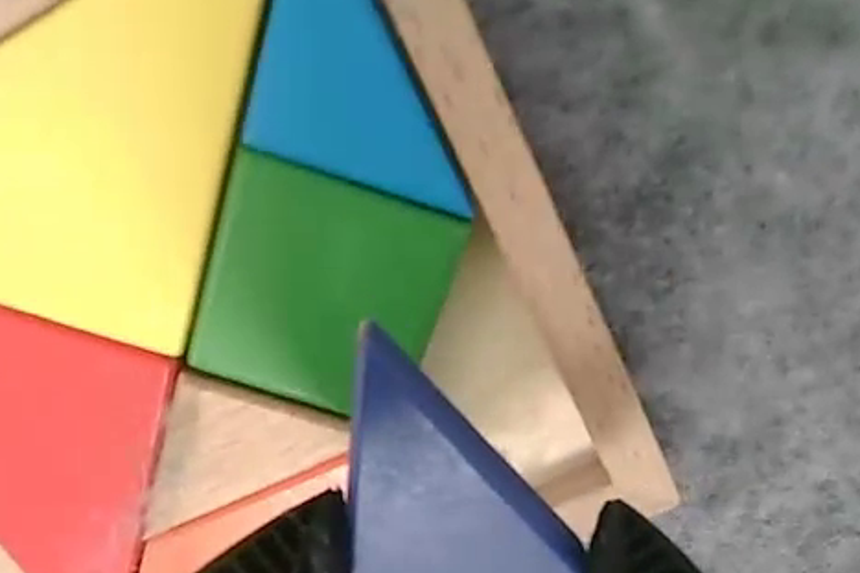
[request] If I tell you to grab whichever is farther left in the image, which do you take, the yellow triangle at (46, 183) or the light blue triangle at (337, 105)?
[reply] the yellow triangle
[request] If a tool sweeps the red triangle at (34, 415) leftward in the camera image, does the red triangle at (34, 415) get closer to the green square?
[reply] no
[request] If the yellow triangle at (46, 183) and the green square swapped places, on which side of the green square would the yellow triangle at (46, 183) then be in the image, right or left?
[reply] right
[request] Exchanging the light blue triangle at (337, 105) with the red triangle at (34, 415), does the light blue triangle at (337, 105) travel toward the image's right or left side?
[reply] left
